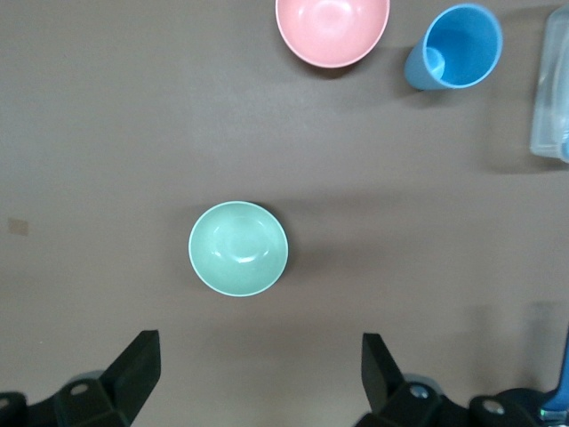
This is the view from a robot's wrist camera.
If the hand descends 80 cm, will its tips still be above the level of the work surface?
no
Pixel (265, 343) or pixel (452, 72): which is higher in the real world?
pixel (452, 72)
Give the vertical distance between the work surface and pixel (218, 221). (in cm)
1.9 cm
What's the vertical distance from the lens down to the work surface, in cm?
49.9 cm
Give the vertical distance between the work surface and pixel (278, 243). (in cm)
1.7 cm
